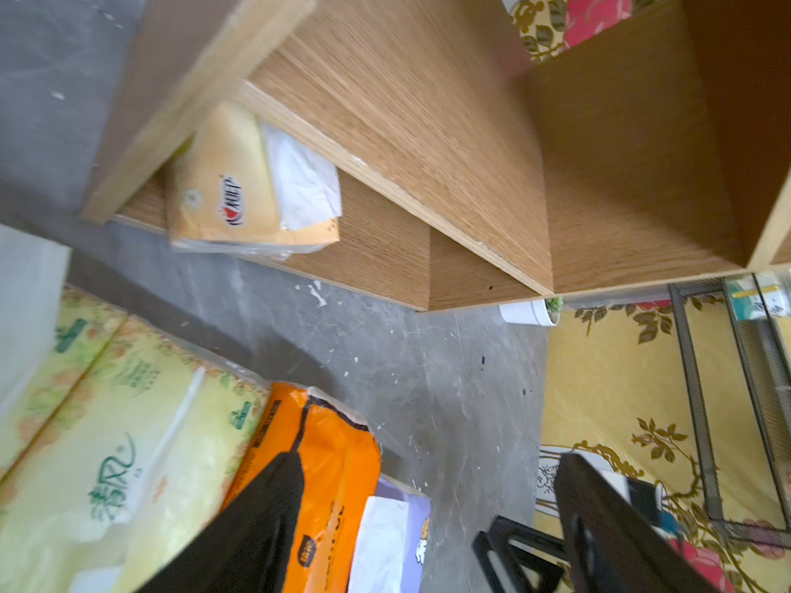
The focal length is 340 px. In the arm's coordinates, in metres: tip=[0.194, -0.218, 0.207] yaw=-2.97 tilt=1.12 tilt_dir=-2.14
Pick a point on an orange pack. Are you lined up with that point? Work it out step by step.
Orange pack: at (310, 424)
Going straight down, the gripper lands at: (194, 428)
Error right in the image: about 0.058 m
Error up in the image: about -0.003 m
Image right, in the arm's axes = (cos(yaw), sin(yaw)) = (cos(-2.97), sin(-2.97)) = (-0.985, -0.171)
Image up, in the arm's axes = (-sin(yaw), cos(yaw)) = (0.171, -0.985)
Move = error right * image right + error up * image up = 0.058 * (-0.985, -0.171) + (-0.003) * (0.171, -0.985) = (-0.058, -0.007) m
Target = tip + move = (0.194, -0.218) + (-0.058, -0.007) = (0.136, -0.225) m
Distance to move = sqrt((-0.058)^2 + (-0.007)^2) = 0.058 m
Lined up (within 0.02 m)? 0.058 >= 0.02, so no
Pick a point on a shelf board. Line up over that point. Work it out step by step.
Shelf board: at (391, 86)
Going straight down, the gripper lands at: (194, 428)
Error right in the image: about 0.017 m
Error up in the image: about 0.152 m
Image right, in the arm's axes = (cos(yaw), sin(yaw)) = (cos(-2.97), sin(-2.97)) = (-0.985, -0.171)
Image up, in the arm's axes = (-sin(yaw), cos(yaw)) = (0.171, -0.985)
Move = error right * image right + error up * image up = 0.017 * (-0.985, -0.171) + 0.152 * (0.171, -0.985) = (0.009, -0.153) m
Target = tip + move = (0.194, -0.218) + (0.009, -0.153) = (0.203, -0.371) m
Distance to move = sqrt(0.009^2 + (-0.153)^2) = 0.153 m
Lined up before moving (within 0.02 m)? 0.153 >= 0.02, so no
